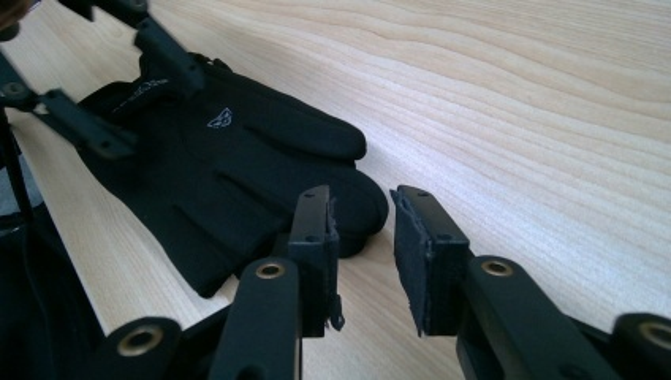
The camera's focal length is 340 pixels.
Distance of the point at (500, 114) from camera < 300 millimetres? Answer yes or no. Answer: Yes
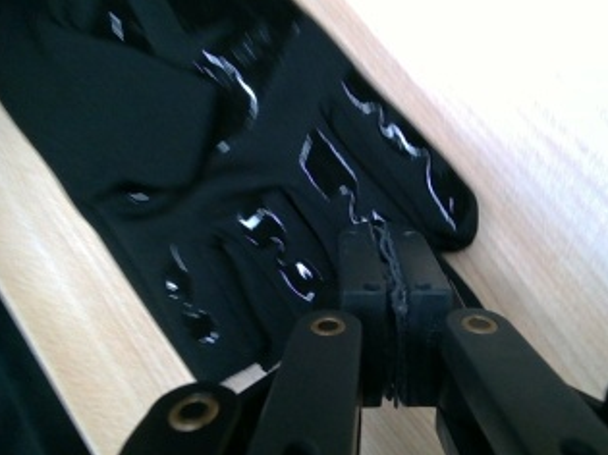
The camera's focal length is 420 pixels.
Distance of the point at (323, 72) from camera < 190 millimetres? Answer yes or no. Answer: Yes
